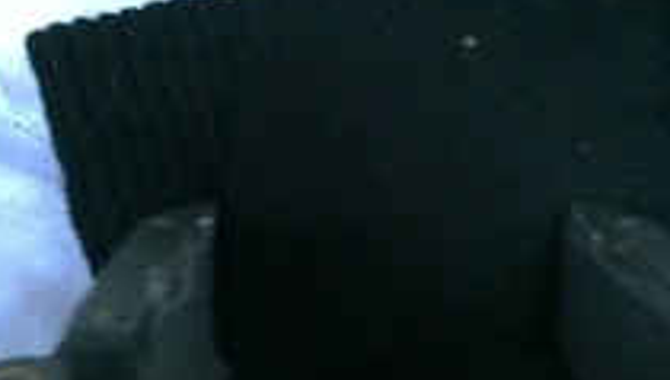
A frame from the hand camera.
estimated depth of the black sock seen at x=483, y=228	87 millimeters
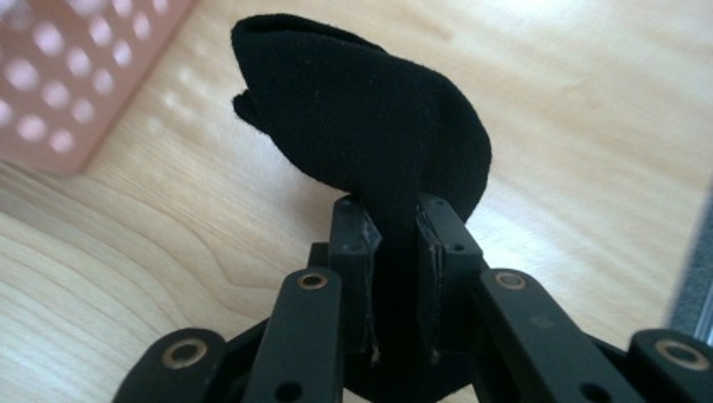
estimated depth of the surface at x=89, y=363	159 millimeters
